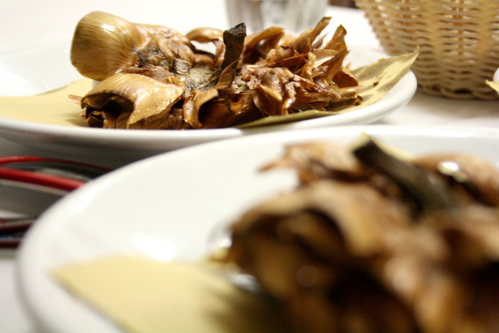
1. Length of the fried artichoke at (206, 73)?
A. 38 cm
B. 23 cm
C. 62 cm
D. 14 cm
D
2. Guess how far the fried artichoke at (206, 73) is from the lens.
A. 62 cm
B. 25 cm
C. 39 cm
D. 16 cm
C
